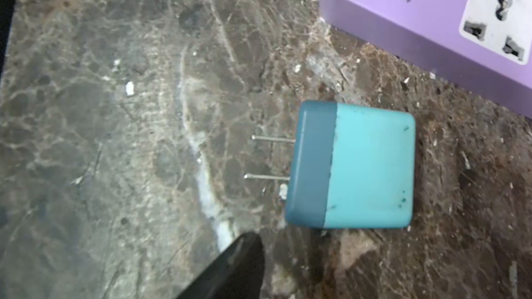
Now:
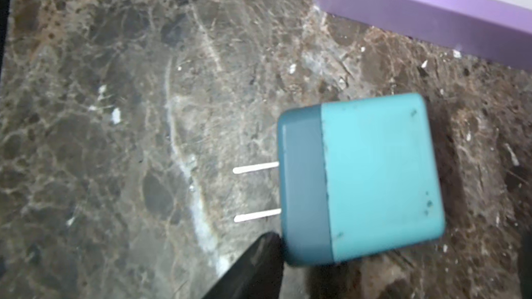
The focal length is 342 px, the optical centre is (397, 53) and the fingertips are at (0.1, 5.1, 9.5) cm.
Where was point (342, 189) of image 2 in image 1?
[342, 173]
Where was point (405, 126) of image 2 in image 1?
[398, 136]
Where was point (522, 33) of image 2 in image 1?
[488, 70]
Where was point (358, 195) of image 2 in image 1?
[352, 180]
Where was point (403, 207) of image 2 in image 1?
[384, 197]
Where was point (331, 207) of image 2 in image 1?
[330, 184]
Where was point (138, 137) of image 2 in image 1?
[151, 110]
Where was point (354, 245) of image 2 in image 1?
[341, 218]
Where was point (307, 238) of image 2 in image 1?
[307, 204]
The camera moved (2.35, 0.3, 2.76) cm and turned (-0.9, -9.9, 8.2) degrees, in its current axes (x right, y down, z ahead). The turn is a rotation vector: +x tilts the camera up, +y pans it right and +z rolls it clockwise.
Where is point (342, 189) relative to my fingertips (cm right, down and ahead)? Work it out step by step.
In image 1: (342, 173)
Lens distortion: small
Corrected for the turn = (342, 173) rotated by (0.9, 9.9, -8.2) degrees = (418, 168)
Disparity in x = 418 − 342 = 76 px
Pixels from centre = 418 − 397 = 21 px
Depth = (focal length × move right − pixels from centre × move ahead) / disparity = (342 × 2.35 − 21 × 2.76) / 76 = (803.7 − 57.96) / 76 = 745.74 / 76 = 9.8 cm
Right of the camera ≈ -1.6 cm
Down from the camera ≈ 3.6 cm
From the fingertips = (right, down, depth) − fingertips = (-1.6, 3.6, 9.8) − (0.1, 5.1, 9.5) = (-1.7, -1.5, 0.3) cm
Between the fingers? maybe
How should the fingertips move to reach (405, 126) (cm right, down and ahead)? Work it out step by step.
In image 1: (398, 136)
Lens distortion: small
Corrected for the turn = (398, 136) rotated by (0.9, 9.9, -8.2) degrees = (469, 127)
Disparity in x = 469 − 405 = 64 px
Pixels from centre = 469 − 397 = 72 px
Depth = (focal length × move right − pixels from centre × move ahead) / disparity = (342 × 2.35 − 72 × 2.76) / 64 = (803.7 − 198.72) / 64 = 604.98 / 64 = 9.5 cm
Right of the camera = (x − centre x) × depth / focal length = (405 − 397) × 9.5 / 342 = 0.2 cm
Down from the camera = (y − centre y) × depth / focal length = (126 − 53) × 9.5 / 342 = 2.0 cm
From the fingertips = (right, down, depth) − fingertips = (0.2, 2.0, 9.5) − (0.1, 5.1, 9.5) = (0.1, -3.1, 0.0) cm
Between the fingers? no
